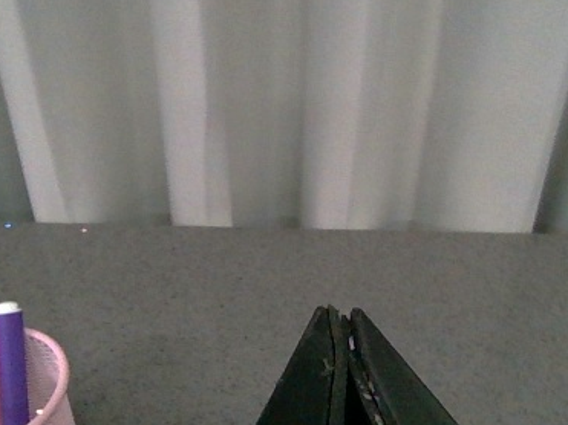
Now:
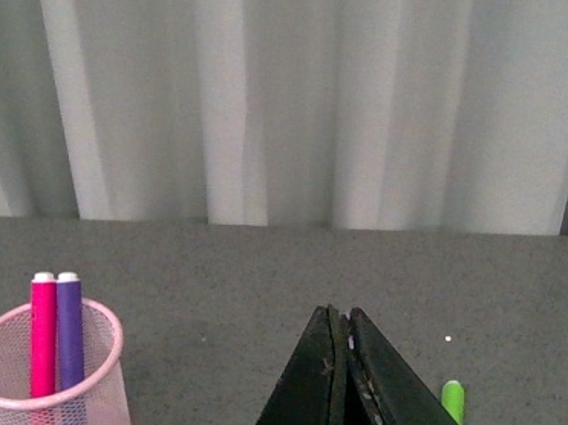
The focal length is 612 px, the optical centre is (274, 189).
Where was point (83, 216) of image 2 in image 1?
[37, 219]
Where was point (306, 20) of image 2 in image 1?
[270, 12]
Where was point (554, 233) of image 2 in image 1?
[527, 230]
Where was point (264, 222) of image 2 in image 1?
[228, 223]
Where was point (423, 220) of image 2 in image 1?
[393, 219]
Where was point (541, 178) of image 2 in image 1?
[514, 175]
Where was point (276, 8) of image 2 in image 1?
[236, 0]
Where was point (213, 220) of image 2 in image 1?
[176, 222]
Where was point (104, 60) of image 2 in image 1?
[53, 56]
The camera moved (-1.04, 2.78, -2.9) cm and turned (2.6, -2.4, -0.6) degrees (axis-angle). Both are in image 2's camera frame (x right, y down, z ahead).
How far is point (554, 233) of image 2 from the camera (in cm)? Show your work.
Match in image 1: (527, 230)
Lens distortion: small
Corrected for the turn = (527, 230) rotated by (-2.6, 2.4, 0.6) degrees = (558, 262)
Disparity in y = 262 - 233 = 29 px
Pixels from centre = 262 - 189 = 73 px
Depth = (focal length · move down - pixels from centre · move ahead) / disparity = (612 · 2.78 - 73 · (-2.9)) / 29 = (1701.36 - (-211.7)) / 29 = 1913.06 / 29 = 66.0 cm
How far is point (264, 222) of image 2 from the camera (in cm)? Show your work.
Match in image 1: (228, 223)
Lens distortion: small
Corrected for the turn = (228, 223) rotated by (-2.6, 2.4, 0.6) degrees = (253, 250)
Disparity in y = 250 - 222 = 28 px
Pixels from centre = 250 - 189 = 61 px
Depth = (focal length · move down - pixels from centre · move ahead) / disparity = (612 · 2.78 - 61 · (-2.9)) / 28 = (1701.36 - (-176.9)) / 28 = 1878.26 / 28 = 67.1 cm
